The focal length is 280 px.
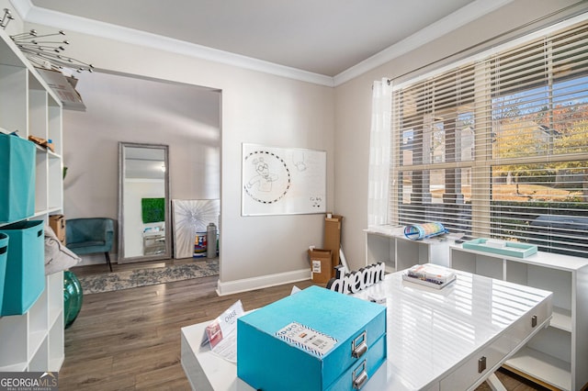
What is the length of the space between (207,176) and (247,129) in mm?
2317

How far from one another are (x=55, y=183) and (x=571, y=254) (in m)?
3.30

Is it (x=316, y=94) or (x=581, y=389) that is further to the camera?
(x=316, y=94)

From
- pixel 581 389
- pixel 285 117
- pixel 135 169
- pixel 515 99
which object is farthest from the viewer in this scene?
pixel 135 169

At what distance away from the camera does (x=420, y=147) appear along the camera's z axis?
2662mm

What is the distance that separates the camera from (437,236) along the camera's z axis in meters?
2.32

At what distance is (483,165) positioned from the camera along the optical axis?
7.08ft

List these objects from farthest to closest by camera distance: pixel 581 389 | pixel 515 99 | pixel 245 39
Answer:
1. pixel 245 39
2. pixel 515 99
3. pixel 581 389

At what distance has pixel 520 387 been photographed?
5.49 feet

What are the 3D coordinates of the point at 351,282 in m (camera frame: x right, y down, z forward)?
(0.24, 0.37, 1.19)

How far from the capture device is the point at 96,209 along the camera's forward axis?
175 inches

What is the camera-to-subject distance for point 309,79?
3564 mm

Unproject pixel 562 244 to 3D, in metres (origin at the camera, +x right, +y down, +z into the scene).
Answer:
(1.69, 0.31, 1.78)

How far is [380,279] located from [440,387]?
0.69m

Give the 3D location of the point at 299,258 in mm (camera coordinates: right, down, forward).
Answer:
(64, 801, 3600)

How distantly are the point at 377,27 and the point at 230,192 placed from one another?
215 cm

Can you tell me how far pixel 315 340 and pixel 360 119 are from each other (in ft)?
9.97

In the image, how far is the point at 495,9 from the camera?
2074 mm

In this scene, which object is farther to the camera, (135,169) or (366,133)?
(135,169)

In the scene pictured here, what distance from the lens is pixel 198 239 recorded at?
16.0 feet

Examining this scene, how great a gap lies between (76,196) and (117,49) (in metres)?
2.81

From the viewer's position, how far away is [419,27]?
252 cm

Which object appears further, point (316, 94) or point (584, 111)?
point (316, 94)
